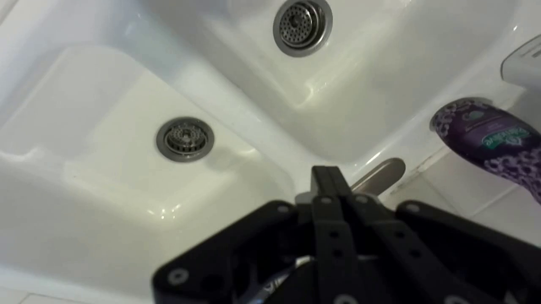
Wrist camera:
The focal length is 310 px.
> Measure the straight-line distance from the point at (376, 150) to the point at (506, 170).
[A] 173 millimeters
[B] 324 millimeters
[A]
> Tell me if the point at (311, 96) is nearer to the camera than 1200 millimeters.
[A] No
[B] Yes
[B]
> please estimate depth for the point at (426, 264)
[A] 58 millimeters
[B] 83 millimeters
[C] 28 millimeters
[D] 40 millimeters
[B]
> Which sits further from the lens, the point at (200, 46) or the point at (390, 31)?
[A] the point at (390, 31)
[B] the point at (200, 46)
[A]
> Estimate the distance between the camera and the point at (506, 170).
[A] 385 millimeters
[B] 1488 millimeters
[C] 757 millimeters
[A]
